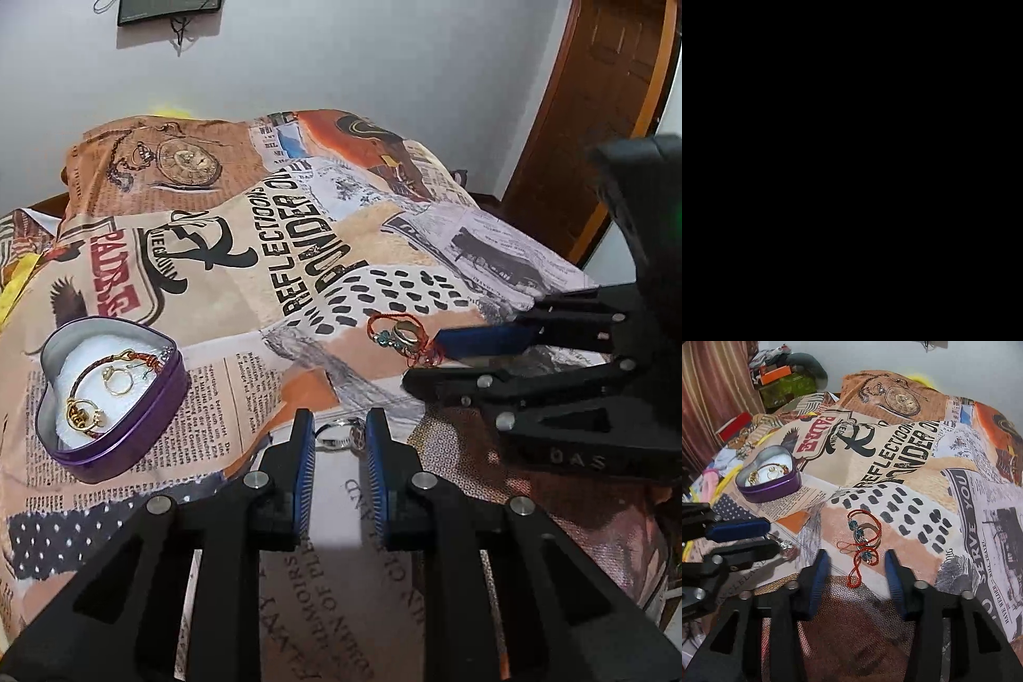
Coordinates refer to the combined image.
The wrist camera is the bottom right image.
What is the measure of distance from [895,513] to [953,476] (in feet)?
0.289

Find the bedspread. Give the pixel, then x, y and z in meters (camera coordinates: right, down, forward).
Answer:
[977,503], at (0.149, -0.010, 0.150)

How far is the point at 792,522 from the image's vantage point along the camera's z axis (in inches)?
5.83

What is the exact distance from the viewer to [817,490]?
8.65 inches

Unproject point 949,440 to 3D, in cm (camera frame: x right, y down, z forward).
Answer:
(18.3, -13.5, 24.5)

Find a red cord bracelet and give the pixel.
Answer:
[865,535]

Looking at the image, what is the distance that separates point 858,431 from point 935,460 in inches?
5.51

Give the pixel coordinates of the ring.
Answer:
(787,547)

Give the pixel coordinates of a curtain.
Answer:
(702, 388)

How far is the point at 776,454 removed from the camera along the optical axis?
24.8 cm

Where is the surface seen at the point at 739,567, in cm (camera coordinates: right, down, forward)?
(-7.7, 3.7, 8.5)

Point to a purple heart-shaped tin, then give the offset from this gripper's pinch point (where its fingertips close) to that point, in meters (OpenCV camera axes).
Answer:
(773,493), offset (-0.113, -0.064, 0.079)

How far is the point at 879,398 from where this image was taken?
0.426 meters

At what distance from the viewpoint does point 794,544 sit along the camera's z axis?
13.4cm

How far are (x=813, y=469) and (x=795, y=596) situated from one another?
21.1 centimetres

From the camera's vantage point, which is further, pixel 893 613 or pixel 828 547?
pixel 828 547

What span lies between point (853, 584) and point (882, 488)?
93 millimetres

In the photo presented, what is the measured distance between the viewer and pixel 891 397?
0.429 metres

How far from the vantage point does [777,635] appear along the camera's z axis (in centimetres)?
4.2

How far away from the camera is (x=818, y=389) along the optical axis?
1394 mm

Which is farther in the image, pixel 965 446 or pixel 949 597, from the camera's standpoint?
pixel 965 446

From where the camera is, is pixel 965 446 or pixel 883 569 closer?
pixel 883 569
